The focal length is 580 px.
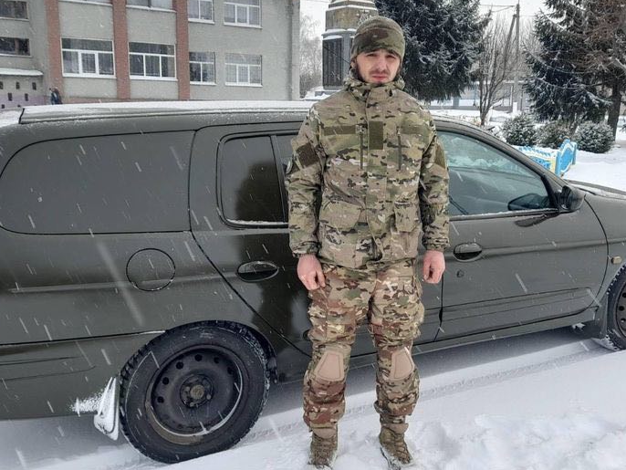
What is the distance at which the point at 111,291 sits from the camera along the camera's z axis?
2.44 metres

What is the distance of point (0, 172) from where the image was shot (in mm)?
2337

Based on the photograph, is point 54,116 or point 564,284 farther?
point 564,284

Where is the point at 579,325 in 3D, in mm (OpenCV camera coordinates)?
(1860, 631, 3991)

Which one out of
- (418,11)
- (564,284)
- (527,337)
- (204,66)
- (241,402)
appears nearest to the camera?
(241,402)

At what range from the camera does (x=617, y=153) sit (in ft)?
54.7

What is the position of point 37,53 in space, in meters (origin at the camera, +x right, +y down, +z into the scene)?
(-12.83, -8.49, 27.26)

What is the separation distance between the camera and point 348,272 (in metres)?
2.34

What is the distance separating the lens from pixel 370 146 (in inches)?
88.9

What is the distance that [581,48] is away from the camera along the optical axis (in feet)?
68.9

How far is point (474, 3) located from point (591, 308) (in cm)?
2374

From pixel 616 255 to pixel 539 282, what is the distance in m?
0.62

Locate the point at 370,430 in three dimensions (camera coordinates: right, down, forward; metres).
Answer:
(0.28, 0.95, 2.84)

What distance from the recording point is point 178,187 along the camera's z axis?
259 centimetres

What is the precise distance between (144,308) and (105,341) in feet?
0.68

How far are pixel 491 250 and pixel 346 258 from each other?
4.03ft

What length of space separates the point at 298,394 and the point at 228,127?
160cm

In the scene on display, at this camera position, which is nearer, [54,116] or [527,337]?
[54,116]

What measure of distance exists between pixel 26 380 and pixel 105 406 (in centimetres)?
33

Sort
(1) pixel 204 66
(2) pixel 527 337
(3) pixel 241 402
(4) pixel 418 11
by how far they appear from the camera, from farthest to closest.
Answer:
(1) pixel 204 66 > (4) pixel 418 11 > (2) pixel 527 337 > (3) pixel 241 402

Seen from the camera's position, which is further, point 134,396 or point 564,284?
point 564,284

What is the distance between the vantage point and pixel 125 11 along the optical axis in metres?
26.6

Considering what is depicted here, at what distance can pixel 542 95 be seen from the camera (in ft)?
73.8
